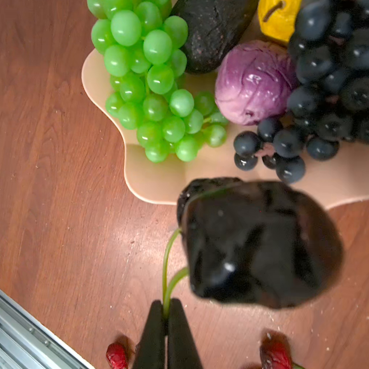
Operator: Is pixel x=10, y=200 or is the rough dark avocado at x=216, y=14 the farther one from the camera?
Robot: pixel x=10, y=200
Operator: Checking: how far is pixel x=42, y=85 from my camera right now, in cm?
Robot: 29.2 cm
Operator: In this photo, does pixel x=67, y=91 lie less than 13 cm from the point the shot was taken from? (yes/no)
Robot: no
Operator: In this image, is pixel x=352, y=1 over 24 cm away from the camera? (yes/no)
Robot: no
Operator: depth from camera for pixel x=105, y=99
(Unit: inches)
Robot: 7.7 in
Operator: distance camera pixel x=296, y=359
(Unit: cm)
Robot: 23.6 cm
